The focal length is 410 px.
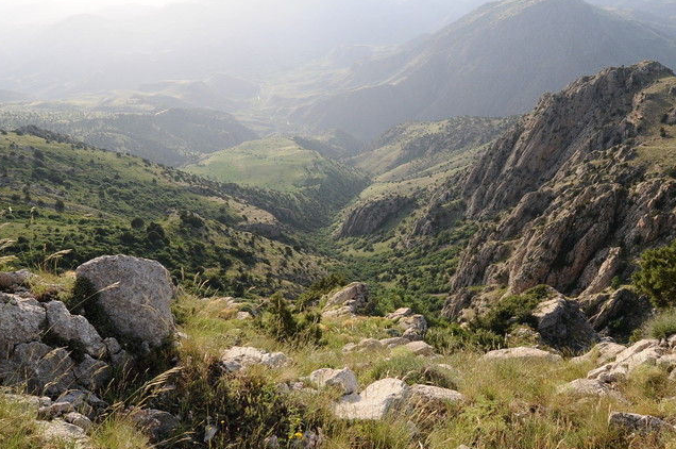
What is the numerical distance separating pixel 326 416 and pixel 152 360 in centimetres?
312

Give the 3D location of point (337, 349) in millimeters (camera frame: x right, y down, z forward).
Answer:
(3, 4042, 13015)

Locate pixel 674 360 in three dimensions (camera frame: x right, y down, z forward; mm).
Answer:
(7575, 3064, 8784)

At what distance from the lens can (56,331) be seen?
638cm

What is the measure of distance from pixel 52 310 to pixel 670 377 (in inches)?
452

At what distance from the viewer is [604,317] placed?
52238 millimetres

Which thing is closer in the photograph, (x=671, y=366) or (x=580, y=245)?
(x=671, y=366)

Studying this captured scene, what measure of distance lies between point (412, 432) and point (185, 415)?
3068mm

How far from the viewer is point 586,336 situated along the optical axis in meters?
24.8

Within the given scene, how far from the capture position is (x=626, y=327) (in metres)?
49.0

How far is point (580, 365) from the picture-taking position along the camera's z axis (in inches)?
440

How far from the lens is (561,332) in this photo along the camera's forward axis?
81.3 feet

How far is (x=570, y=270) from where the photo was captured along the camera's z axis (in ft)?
252

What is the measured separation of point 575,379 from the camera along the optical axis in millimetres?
9538

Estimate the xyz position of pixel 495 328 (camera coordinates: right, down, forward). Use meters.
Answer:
(10.41, 6.87, 26.28)

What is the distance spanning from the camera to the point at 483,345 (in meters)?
17.4

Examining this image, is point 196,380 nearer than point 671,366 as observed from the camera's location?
Yes

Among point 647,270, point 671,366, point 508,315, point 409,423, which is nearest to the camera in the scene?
point 409,423

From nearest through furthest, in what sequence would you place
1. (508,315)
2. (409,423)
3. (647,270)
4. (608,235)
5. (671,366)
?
(409,423), (671,366), (647,270), (508,315), (608,235)

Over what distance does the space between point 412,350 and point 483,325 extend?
17.9 metres

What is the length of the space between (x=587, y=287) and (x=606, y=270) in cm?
501

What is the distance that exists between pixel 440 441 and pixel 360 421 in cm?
108

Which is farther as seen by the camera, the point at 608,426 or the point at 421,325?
the point at 421,325
